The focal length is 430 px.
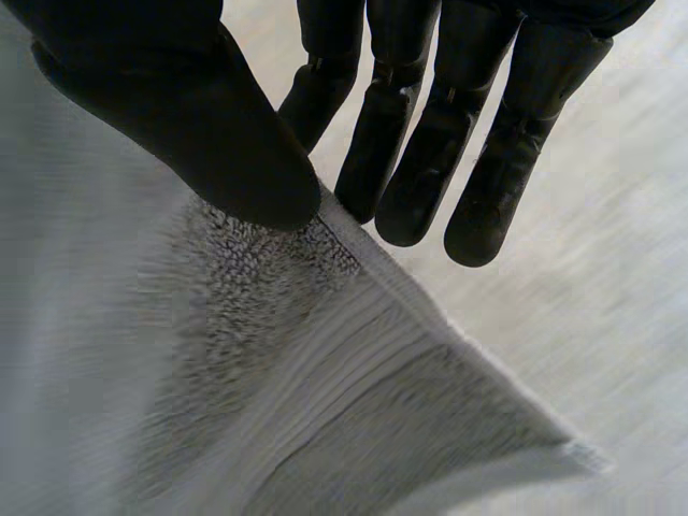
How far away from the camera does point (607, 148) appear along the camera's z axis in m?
0.53

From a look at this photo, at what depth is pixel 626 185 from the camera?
51.9cm

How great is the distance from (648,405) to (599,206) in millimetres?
235

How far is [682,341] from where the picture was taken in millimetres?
475

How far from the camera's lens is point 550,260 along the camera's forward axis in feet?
1.73

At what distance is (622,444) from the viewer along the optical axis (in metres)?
0.46

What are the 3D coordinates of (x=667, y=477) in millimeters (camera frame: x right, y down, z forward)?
(342, 234, 440)

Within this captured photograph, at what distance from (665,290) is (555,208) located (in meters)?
0.16

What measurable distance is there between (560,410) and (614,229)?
229mm

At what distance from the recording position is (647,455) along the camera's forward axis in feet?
1.48

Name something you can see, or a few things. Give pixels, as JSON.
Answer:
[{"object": "towel", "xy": [216, 376]}]

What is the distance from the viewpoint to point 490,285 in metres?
0.54

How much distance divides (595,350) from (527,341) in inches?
2.94

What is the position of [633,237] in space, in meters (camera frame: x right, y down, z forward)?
(0.357, -0.021, 0.510)

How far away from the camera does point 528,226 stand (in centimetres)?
54.0
